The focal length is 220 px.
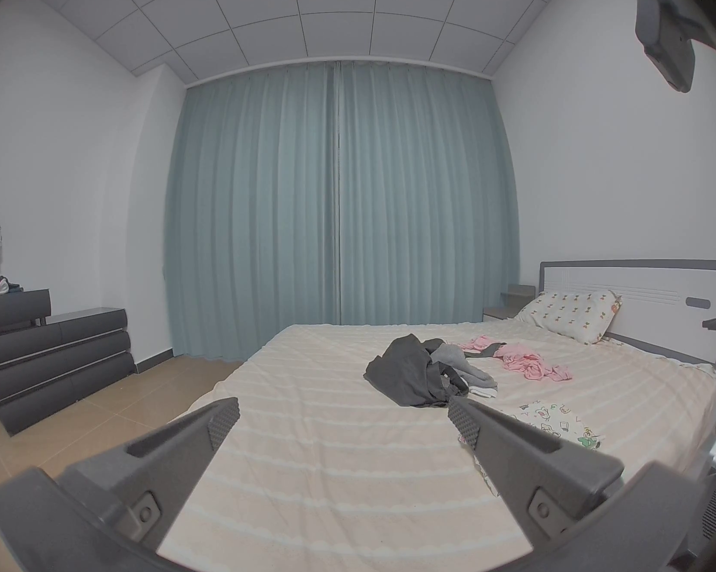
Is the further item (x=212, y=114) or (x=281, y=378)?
(x=212, y=114)

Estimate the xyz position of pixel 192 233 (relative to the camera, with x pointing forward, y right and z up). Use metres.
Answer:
(1.666, -1.466, 0.479)

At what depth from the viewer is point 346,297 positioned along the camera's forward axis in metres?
1.789

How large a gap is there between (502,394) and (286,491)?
62.9 centimetres

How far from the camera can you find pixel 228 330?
5.853 ft

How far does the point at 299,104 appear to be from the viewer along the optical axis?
1658 millimetres

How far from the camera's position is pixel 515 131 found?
5.381 ft

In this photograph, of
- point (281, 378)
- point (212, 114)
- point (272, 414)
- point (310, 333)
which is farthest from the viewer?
point (212, 114)

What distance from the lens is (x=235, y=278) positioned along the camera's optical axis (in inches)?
68.86

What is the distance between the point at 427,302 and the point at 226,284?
1722 mm

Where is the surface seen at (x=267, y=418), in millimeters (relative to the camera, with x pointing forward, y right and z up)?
(484, -224, -334)

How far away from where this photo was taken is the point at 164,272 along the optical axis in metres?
1.659

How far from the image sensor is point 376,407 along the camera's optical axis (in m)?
0.559

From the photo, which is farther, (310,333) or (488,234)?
(488,234)

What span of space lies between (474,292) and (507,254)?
1.683 ft

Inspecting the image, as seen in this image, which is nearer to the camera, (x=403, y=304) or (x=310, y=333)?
(x=310, y=333)

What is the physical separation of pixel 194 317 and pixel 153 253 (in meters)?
0.700

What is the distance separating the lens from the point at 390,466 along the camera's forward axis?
34.9 centimetres

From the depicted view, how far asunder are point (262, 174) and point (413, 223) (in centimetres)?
134.0

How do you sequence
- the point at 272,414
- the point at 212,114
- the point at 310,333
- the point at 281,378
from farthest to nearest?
the point at 212,114, the point at 310,333, the point at 281,378, the point at 272,414

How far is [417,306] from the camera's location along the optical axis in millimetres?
1840

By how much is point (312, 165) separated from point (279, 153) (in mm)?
318

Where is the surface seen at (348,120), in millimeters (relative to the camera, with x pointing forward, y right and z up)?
(1701, -62, 1458)
